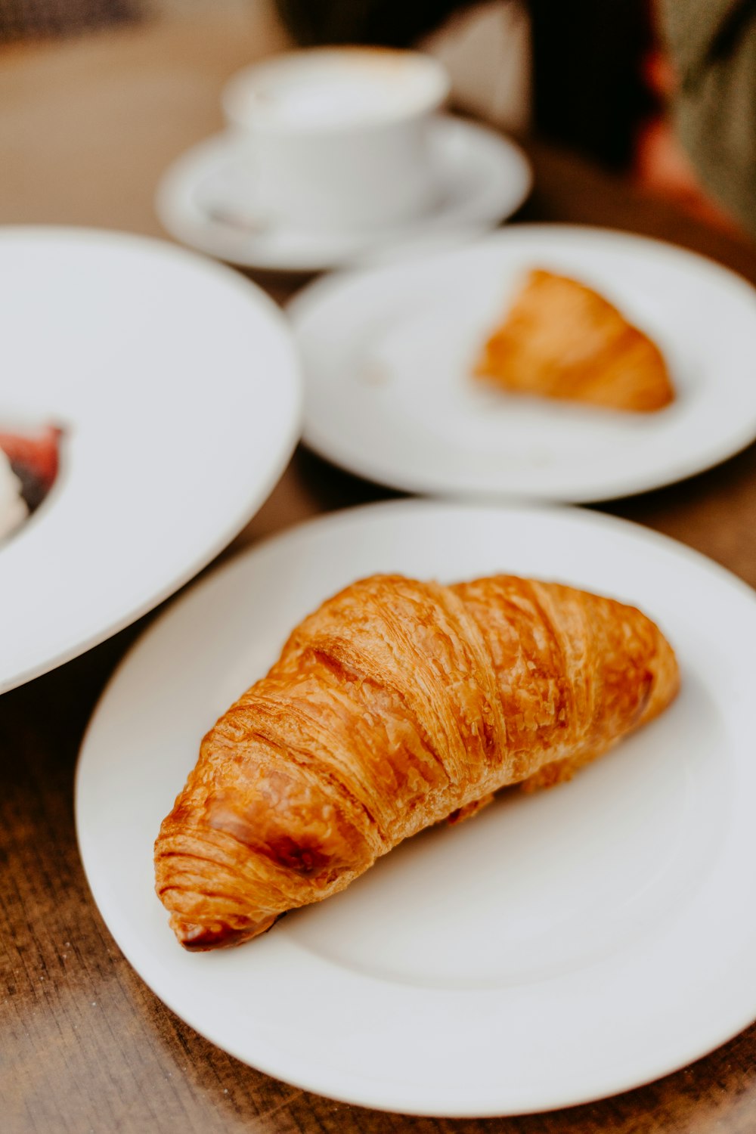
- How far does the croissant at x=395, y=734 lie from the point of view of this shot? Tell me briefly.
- Close to 36.7 cm.
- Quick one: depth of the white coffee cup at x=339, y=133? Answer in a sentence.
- I'd say 55.4 cm.
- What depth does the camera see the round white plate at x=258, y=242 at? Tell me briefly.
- 58.1 cm.
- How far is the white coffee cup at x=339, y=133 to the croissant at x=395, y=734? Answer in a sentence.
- I get 28.1 cm.
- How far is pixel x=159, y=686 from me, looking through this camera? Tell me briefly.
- Somewhere near 39.9 cm.
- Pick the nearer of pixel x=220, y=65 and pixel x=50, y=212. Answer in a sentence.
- It looks like pixel x=50, y=212 is nearer.
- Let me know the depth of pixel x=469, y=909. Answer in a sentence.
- Pixel x=469, y=909 sits about 36.9 cm away.
